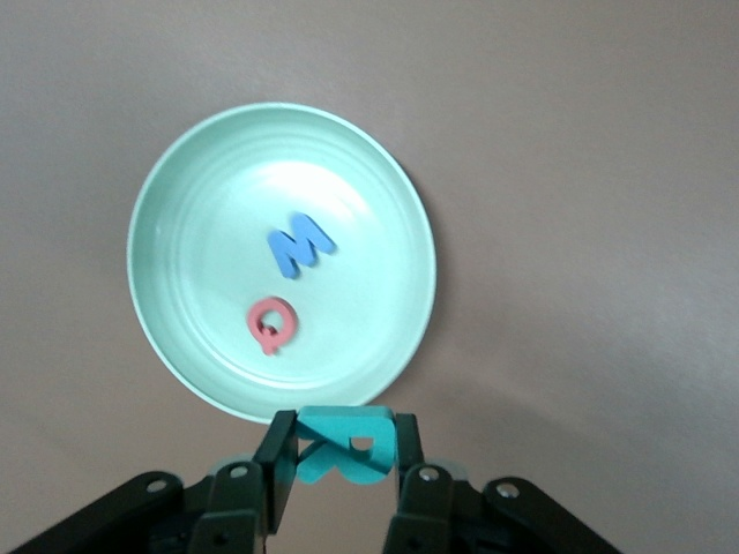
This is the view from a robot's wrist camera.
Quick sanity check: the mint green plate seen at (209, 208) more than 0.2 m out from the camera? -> Yes
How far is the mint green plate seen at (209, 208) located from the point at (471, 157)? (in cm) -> 17.3
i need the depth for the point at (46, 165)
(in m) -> 0.320
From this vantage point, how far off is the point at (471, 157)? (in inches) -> 10.7
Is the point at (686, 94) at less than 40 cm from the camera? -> Yes
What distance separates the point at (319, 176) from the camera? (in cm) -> 28.3
